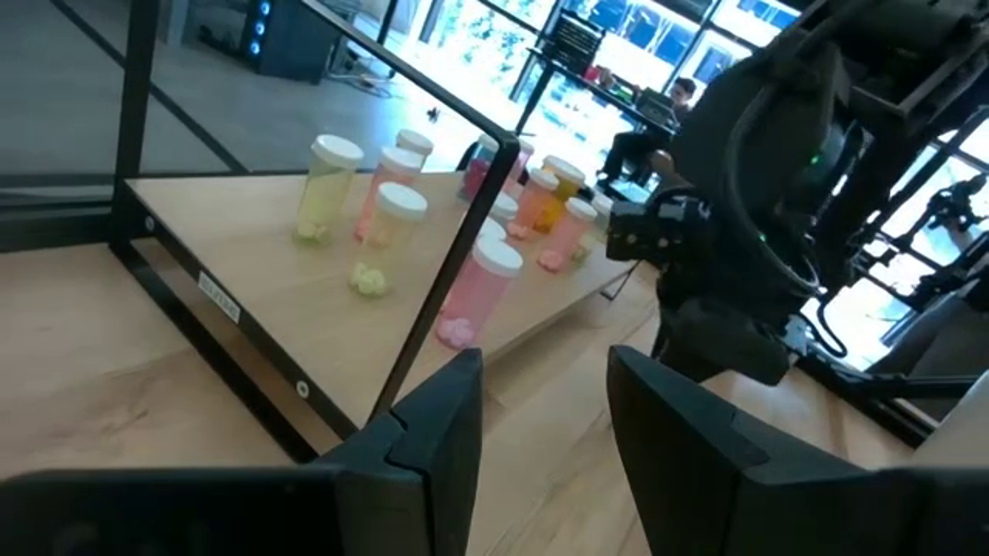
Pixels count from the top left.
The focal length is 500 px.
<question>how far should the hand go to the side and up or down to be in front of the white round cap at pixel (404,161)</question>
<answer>The move is 0.070 m left and 0.021 m up.</answer>
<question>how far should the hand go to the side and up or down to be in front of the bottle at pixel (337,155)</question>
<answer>The move is 0.102 m left and 0.027 m up.</answer>
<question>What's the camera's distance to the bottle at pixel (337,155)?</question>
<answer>0.281 m.</answer>
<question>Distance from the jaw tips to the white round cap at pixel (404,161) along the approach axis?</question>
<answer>Close to 0.218 m.</answer>
